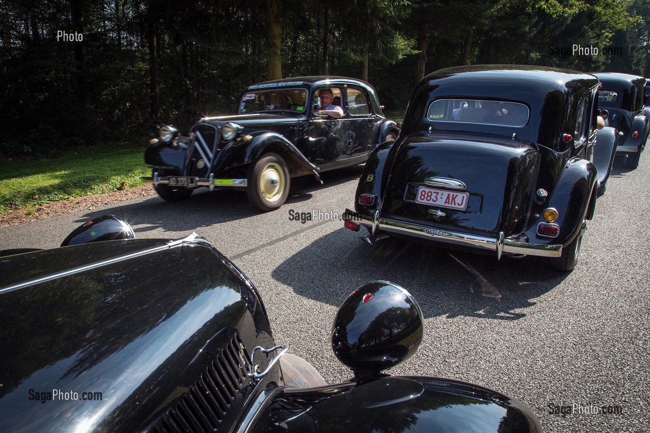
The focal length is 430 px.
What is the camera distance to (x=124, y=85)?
17.9 m

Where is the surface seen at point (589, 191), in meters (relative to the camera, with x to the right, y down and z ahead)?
(2.46, -0.23, 4.04)

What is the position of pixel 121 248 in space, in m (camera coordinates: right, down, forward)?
(-0.80, 0.13, 1.72)

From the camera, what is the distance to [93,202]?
720 cm

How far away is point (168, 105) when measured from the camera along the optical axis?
19.7 metres

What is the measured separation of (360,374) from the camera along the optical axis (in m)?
1.69

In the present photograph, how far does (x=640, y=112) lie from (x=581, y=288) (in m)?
8.70

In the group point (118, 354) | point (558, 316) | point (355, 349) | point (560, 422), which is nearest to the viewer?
point (118, 354)

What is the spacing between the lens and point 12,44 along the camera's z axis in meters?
14.1

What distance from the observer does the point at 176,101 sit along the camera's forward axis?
2055cm

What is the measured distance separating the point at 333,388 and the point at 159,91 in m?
20.4

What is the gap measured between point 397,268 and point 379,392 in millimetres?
2953

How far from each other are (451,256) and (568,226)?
1195mm

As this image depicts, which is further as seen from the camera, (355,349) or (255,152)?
(255,152)

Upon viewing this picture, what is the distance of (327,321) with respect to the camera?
334 centimetres

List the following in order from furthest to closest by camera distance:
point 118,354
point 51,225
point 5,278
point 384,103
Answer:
1. point 384,103
2. point 51,225
3. point 5,278
4. point 118,354

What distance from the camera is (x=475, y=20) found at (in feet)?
72.4

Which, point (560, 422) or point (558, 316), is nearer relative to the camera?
point (560, 422)

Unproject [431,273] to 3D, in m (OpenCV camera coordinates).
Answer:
(1.03, 0.55, 4.22)

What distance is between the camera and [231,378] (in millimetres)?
1279

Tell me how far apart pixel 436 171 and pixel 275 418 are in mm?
3141

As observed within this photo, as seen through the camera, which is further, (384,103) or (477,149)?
(384,103)

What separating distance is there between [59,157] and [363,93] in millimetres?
10110
